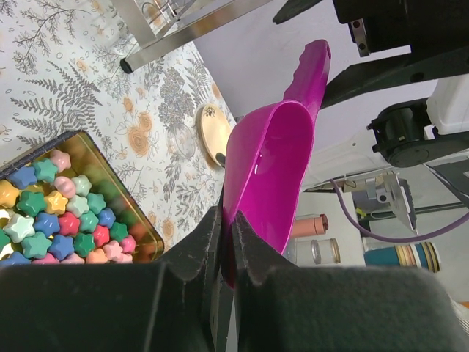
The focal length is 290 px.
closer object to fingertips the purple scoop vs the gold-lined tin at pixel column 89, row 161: the purple scoop
